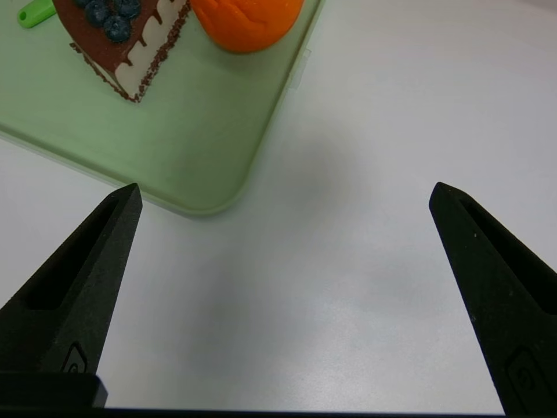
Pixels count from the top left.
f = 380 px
Query: i need the depth for pixel 350,248
A rough figure will do.
Result: 26 centimetres
Query: Between pixel 350,248 and the orange at 246,20, how far is it? A rough figure will do.
Result: 16 centimetres
Query: Which is closer: the green tray at 167,151, the orange at 246,20?
Result: the orange
Query: Pixel 354,274 further away than the chocolate cake wedge at 127,40? True or false?
Result: true
Query: Work out how far pixel 187,144 is from the camera's viewpoint. A rough figure will do.
Result: 26 centimetres
Query: Could you work out the distance between the chocolate cake wedge at 127,40 and pixel 230,231? A rough figure will do.
Result: 14 centimetres
Query: How far away does pixel 230,231 sit from the point where this was shot? A rough figure will do.
Result: 26 centimetres
Query: Pixel 358,348 — depth? A rough figure will do.
Result: 25 centimetres
